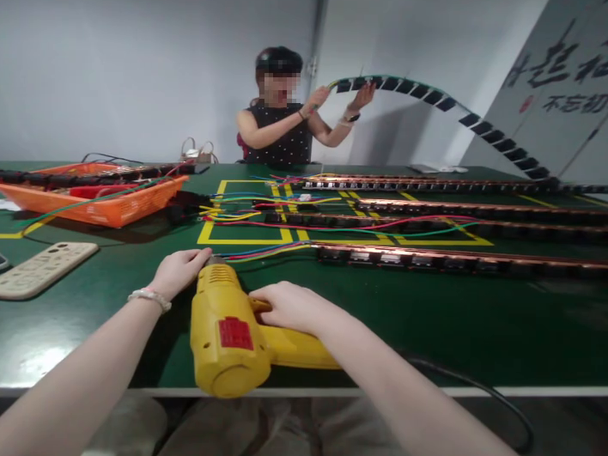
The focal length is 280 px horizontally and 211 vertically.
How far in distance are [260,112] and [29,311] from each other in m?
1.295

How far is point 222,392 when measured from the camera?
0.761ft

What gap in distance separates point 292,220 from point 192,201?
0.269m

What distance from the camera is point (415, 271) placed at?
51.5 centimetres

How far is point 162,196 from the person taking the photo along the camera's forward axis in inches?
25.09

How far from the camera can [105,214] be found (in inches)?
20.24

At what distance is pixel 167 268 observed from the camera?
36.7cm

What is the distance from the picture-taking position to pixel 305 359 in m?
0.273

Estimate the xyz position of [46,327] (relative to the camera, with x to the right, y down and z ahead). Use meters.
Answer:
(-0.311, 0.161, 0.288)

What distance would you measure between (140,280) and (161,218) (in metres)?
0.269

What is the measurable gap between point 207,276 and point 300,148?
1.173m

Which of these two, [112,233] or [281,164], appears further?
[281,164]

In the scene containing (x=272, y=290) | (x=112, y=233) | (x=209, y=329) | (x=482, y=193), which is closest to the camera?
(x=209, y=329)

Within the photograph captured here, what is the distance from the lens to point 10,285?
1.086ft

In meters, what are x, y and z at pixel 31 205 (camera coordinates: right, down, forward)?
(-0.661, -0.075, 0.571)

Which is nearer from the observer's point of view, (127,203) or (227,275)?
(227,275)

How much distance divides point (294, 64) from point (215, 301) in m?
1.292

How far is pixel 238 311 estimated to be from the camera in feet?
0.979

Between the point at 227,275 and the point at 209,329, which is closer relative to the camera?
the point at 209,329

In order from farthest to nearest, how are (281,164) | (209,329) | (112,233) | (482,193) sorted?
(281,164)
(482,193)
(112,233)
(209,329)

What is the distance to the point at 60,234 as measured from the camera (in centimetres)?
49.8

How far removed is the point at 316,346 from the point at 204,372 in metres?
0.112

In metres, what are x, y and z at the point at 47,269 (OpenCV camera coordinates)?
(-0.405, 0.087, 0.376)
